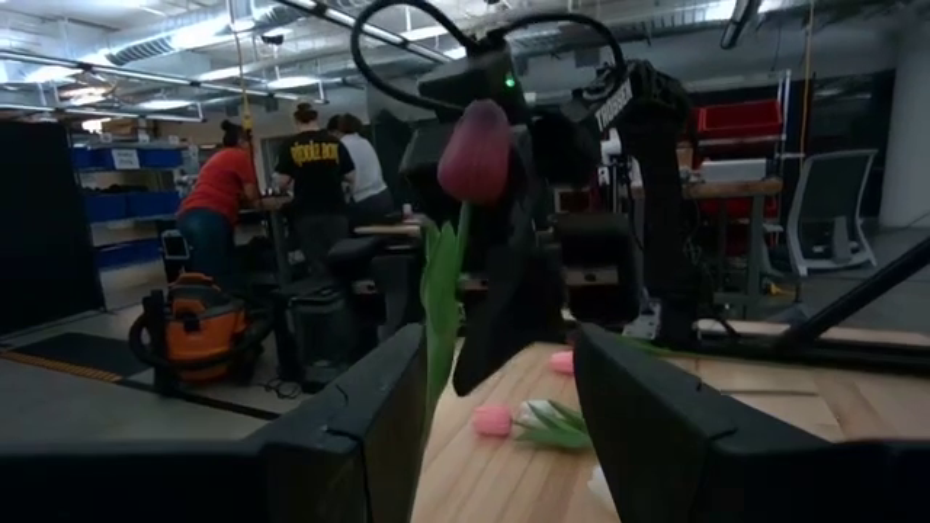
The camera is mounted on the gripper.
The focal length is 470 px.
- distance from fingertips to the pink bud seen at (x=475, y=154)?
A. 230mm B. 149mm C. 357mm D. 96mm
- B.
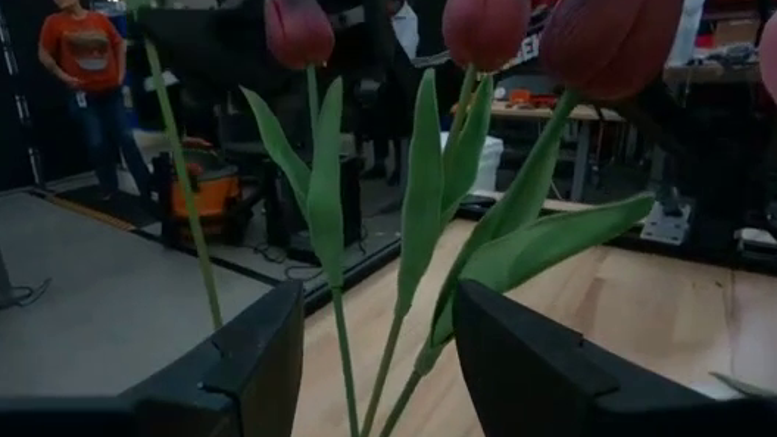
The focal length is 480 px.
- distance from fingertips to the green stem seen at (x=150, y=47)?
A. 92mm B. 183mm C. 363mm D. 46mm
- B.
